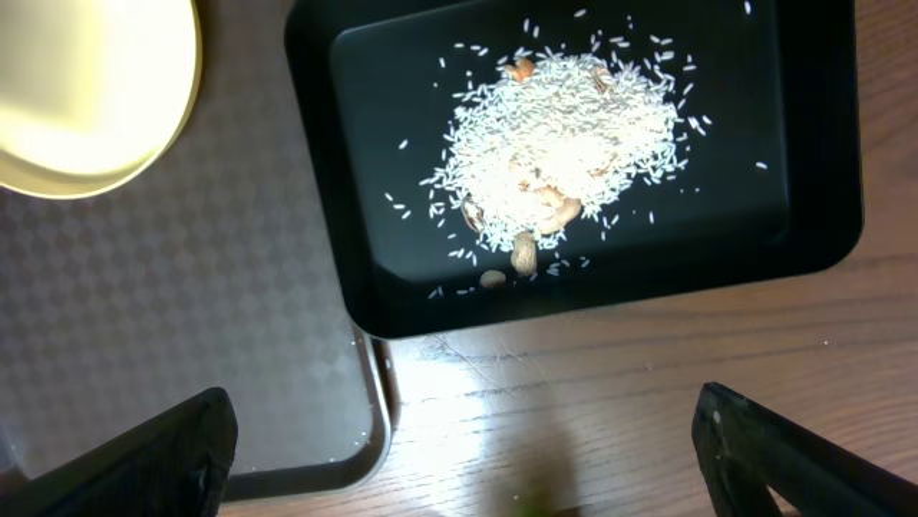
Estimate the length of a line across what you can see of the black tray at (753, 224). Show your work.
True span ≈ 28.0 cm
Edges: (316, 170), (858, 145)
Apparent span = √((858 − 316)² + (170 − 145)²) = 543 px
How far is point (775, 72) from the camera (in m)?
0.255
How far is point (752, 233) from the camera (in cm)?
27.3
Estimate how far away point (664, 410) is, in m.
0.298
